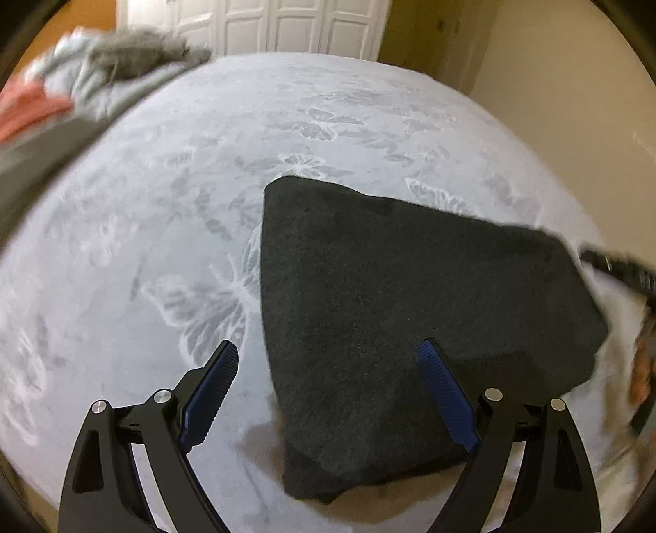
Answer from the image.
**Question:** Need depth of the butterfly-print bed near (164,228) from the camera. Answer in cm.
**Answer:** about 18.5 cm

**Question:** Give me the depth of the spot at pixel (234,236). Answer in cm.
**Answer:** about 18.9 cm

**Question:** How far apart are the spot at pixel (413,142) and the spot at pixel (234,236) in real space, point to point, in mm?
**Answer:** about 318 mm

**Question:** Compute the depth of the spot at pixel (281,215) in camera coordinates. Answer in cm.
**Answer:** about 19.2 cm

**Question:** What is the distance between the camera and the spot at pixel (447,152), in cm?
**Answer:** about 35.0 cm

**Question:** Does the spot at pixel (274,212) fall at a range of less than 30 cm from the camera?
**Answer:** yes

